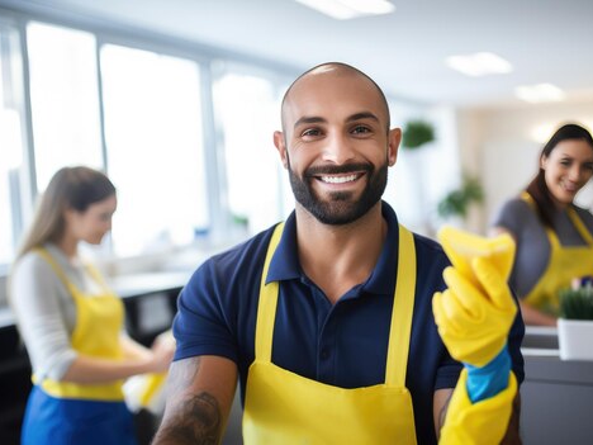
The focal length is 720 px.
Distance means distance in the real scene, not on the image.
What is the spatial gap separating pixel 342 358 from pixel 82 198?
1.31 metres

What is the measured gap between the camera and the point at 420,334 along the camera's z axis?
4.19 feet

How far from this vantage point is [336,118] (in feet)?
4.21

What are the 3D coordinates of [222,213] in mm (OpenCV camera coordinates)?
(-629, -75, 6138)

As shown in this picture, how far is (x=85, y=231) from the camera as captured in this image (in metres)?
2.34

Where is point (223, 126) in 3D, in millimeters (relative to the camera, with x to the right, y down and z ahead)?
(-623, -825, 6184)

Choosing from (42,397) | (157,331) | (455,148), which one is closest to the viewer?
(42,397)

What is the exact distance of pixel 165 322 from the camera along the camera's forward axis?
13.9 feet

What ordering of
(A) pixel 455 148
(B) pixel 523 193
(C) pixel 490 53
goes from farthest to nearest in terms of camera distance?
(A) pixel 455 148
(C) pixel 490 53
(B) pixel 523 193

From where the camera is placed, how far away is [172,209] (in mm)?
5651

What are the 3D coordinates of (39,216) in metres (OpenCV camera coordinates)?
(-0.82, -0.02, 2.34)

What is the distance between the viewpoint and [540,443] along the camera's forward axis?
1.83 metres

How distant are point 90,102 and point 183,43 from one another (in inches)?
40.5

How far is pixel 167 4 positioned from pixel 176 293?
1752mm

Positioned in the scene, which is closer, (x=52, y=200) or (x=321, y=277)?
(x=321, y=277)

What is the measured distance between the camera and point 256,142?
6.69m

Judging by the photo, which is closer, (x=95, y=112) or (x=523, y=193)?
(x=523, y=193)

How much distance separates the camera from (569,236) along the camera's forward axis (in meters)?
1.70

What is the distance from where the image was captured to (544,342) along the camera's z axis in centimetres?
199

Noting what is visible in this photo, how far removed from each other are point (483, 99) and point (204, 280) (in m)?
9.30

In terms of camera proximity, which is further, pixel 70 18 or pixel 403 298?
pixel 70 18

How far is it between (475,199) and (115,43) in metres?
6.60

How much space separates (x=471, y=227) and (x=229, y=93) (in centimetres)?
579
